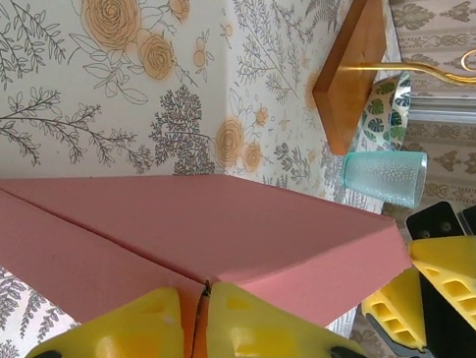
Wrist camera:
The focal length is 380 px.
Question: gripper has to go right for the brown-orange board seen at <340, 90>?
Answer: Yes

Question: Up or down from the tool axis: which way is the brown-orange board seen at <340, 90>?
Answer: down

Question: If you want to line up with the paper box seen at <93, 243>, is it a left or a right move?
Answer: left

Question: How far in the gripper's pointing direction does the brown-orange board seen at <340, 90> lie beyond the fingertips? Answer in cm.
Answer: 38.0

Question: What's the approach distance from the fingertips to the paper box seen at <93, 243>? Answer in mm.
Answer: 22

